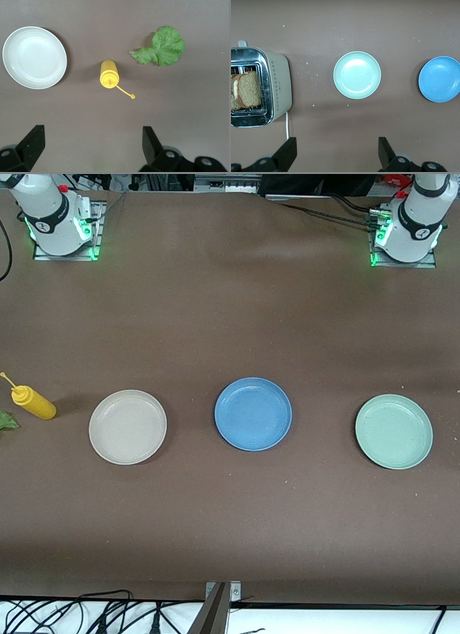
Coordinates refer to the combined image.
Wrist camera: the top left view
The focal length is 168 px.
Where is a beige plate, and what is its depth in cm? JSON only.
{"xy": [35, 57], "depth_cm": 53.3}
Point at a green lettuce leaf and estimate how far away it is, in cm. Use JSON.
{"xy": [161, 47], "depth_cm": 52.1}
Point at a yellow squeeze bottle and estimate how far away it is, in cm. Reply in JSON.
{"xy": [109, 73], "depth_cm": 40.5}
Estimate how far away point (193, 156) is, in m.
0.642
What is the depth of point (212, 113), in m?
0.593
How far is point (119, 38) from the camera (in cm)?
52.3
